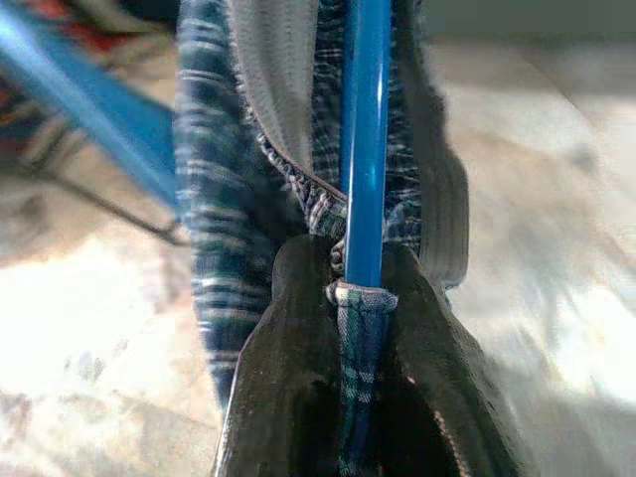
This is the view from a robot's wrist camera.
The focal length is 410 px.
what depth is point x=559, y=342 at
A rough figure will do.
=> 26 in
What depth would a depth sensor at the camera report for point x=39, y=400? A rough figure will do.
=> 40 in
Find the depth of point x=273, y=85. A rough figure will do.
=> 4 in
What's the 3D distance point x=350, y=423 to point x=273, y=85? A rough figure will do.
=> 3 in
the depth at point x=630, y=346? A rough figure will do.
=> 24 in
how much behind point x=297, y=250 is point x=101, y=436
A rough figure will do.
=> 32 in
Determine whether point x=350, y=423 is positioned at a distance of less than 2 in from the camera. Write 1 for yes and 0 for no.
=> 0
